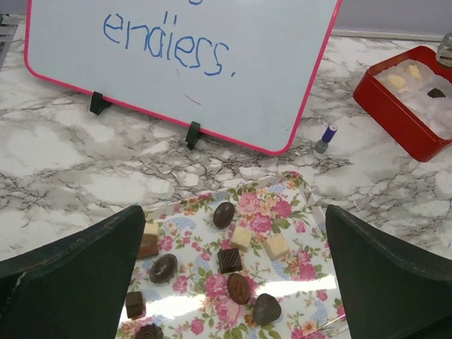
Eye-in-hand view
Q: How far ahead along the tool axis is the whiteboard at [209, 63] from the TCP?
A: Estimated 30.5 centimetres.
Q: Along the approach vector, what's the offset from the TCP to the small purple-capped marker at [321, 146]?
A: Around 26.0 centimetres to go.
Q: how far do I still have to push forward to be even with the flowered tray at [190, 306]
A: About 2.6 centimetres along the axis.
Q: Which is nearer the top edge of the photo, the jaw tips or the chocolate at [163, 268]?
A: The jaw tips are closer to the top edge than the chocolate at [163, 268].
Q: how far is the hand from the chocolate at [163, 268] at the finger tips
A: About 23.4 centimetres.
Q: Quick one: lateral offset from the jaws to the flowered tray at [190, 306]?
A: Roughly 5.9 centimetres to the left.
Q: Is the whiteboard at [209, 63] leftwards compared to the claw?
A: Yes
